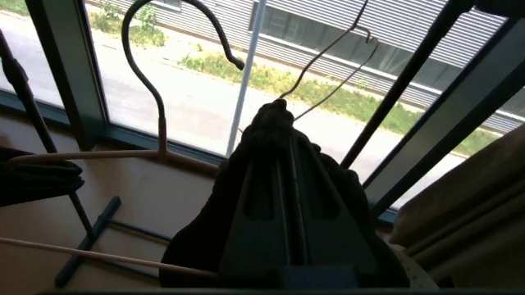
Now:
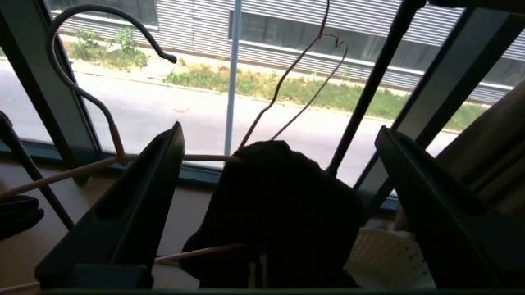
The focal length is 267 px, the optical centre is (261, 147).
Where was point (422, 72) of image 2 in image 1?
[439, 91]
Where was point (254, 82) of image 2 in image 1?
[268, 77]
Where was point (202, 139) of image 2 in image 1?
[208, 127]
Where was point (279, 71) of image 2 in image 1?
[294, 70]
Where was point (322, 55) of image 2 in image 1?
[340, 60]
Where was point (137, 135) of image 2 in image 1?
[146, 113]
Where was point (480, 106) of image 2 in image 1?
[491, 134]
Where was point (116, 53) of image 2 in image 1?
[135, 29]
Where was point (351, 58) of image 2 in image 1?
[369, 67]
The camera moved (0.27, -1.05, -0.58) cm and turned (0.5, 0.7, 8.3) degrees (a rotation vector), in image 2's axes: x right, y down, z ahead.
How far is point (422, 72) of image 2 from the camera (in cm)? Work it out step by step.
Match in image 1: (439, 91)
Lens distortion: small
Without the rotation = (439, 91) rotated by (-0.5, -0.7, -8.3) degrees = (424, 69)
Disparity in y = 69 - 72 = -3 px, too small to triangulate
Estimated depth ~ 124.7 cm
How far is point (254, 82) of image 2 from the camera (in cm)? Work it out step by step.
Match in image 1: (268, 77)
Lens distortion: small
Without the rotation = (268, 77) rotated by (-0.5, -0.7, -8.3) degrees = (255, 79)
Disparity in y = 79 - 82 = -3 px, too small to triangulate
Estimated depth ~ 132.0 cm
